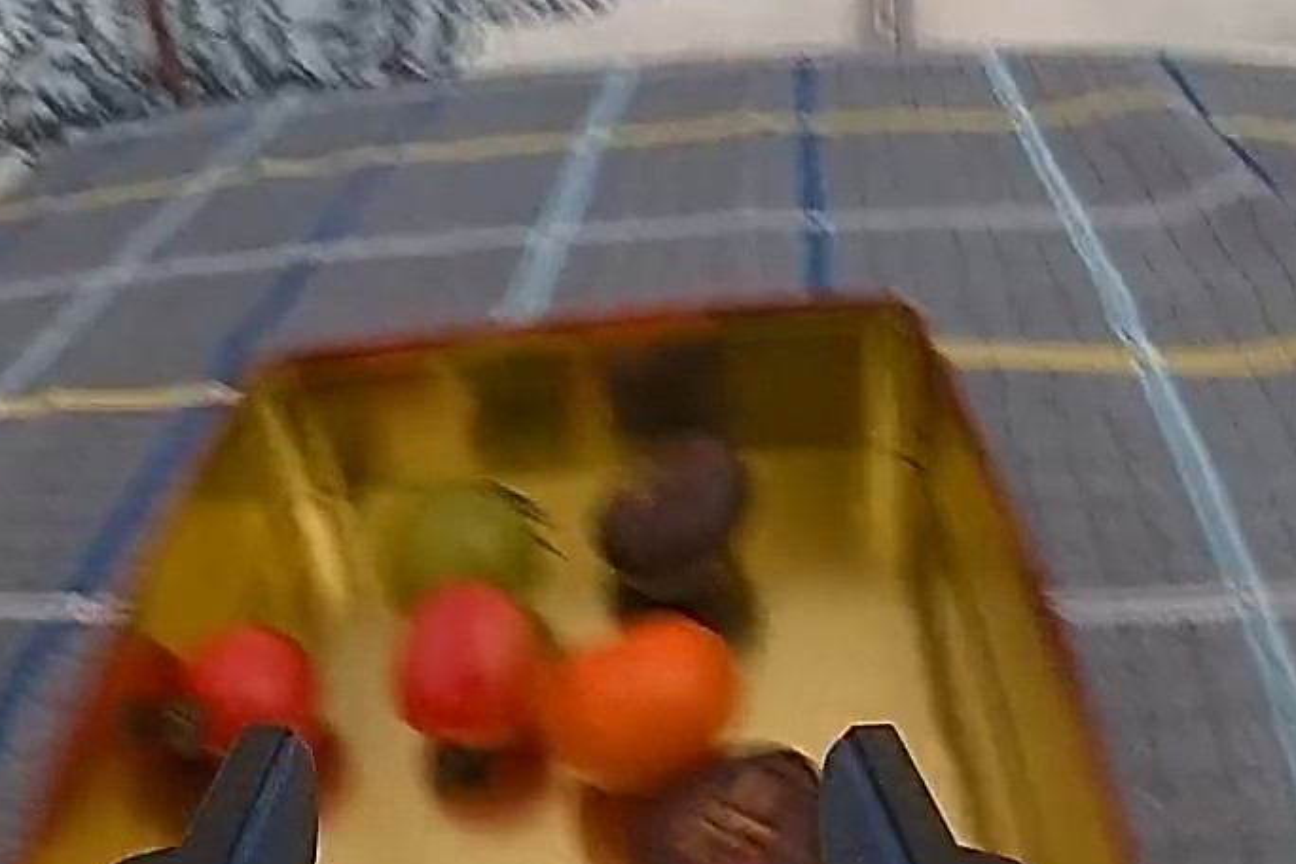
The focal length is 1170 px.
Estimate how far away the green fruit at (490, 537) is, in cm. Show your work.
Real size ~ 3.7 cm
Endpoints: (387, 550), (547, 531)
Size in the image = sqrt((547 - 387)**2 + (550 - 531)**2) = 161 px
Distance = focal length * real size / size in the image = 1170 * 3.7 / 161 = 26.9 cm
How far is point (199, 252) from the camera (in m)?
0.508
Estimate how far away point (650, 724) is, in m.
0.215
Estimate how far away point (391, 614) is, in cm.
29.0
